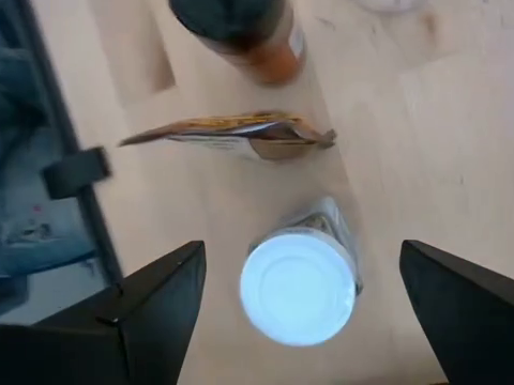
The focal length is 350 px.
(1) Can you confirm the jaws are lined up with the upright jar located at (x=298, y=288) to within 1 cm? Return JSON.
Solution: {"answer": false}
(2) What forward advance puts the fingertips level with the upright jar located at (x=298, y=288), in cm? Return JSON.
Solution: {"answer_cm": 1.4}
